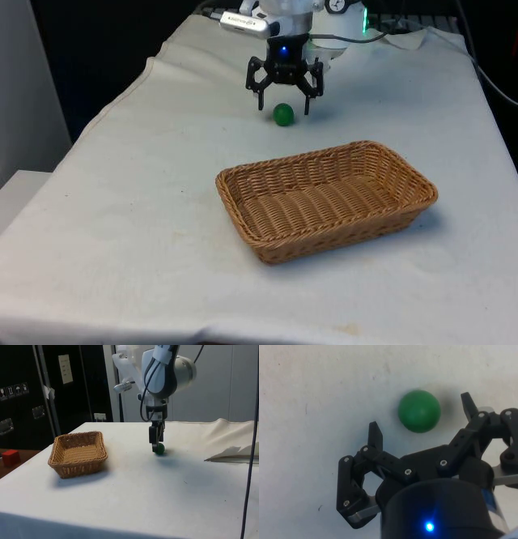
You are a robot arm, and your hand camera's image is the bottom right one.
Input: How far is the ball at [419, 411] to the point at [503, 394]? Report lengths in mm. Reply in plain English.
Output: About 105 millimeters.
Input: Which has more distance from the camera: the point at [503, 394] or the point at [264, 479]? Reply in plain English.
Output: The point at [264, 479] sits farther back.
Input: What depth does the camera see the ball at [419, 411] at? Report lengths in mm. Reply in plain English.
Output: Somewhere near 238 millimeters.
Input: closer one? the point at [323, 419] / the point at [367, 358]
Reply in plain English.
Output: Pretty sure it's the point at [367, 358].
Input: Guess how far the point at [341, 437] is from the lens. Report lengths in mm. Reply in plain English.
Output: It's about 301 millimeters away.
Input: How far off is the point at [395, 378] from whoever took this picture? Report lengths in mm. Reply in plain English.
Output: Its depth is about 256 millimeters.
